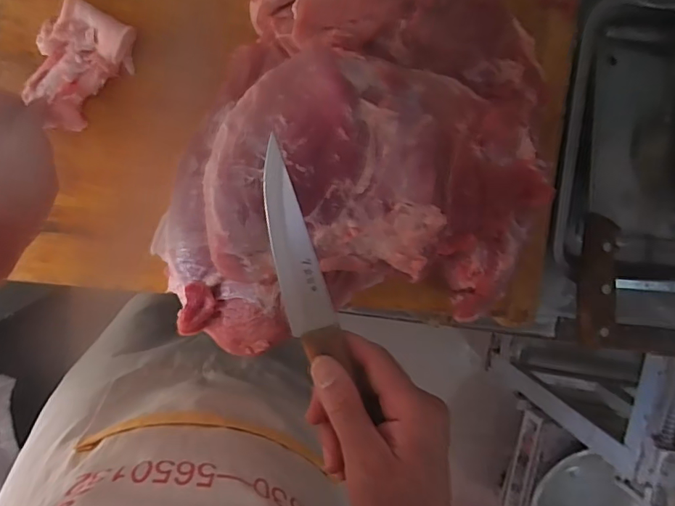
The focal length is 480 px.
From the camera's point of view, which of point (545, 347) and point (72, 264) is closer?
point (72, 264)

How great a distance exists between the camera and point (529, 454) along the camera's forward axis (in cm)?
149.0

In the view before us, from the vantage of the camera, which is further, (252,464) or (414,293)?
(414,293)

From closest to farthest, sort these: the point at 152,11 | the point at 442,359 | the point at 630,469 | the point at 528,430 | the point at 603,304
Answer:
the point at 152,11
the point at 603,304
the point at 630,469
the point at 528,430
the point at 442,359

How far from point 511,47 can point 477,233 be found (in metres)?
0.178

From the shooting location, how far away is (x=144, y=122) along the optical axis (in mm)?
454

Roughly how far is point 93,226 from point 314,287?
0.888 feet

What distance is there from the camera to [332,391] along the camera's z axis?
12.46 inches

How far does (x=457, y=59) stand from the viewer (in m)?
0.416

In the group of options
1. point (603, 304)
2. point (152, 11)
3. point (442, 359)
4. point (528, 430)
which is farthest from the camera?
point (442, 359)

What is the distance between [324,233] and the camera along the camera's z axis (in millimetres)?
366

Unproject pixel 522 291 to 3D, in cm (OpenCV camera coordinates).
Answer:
(18.6, 3.7, 52.2)

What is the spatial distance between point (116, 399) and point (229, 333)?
0.203 meters

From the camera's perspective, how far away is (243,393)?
53.6 cm

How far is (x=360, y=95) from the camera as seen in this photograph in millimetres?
364

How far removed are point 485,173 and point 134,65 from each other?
339 mm

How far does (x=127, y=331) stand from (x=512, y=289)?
1.729 feet

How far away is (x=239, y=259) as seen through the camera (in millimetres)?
357

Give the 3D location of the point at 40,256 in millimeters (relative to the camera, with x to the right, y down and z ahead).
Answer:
(-304, 3, 459)

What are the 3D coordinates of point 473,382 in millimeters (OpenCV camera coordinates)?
(423, 408, 1624)

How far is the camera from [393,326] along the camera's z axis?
5.646 feet

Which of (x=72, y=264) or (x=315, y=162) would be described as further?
(x=72, y=264)

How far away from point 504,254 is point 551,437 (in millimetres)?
1223
